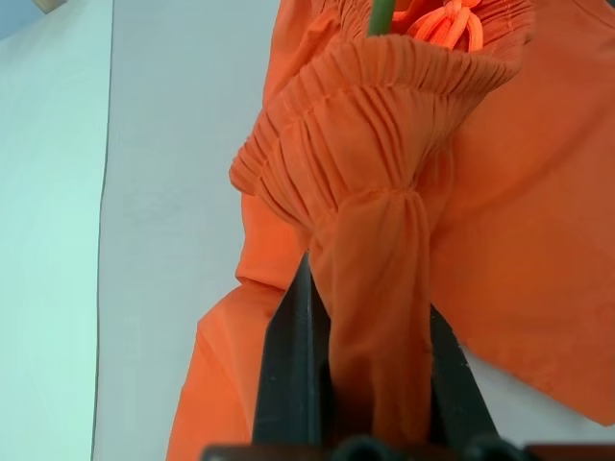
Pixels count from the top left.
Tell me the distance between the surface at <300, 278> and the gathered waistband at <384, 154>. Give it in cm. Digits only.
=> 2.7
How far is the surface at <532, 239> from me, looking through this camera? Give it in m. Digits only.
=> 0.176
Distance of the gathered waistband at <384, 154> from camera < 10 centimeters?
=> yep
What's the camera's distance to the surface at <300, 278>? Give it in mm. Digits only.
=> 72
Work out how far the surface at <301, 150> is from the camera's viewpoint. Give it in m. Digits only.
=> 0.067
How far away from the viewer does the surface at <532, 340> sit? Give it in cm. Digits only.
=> 16.5
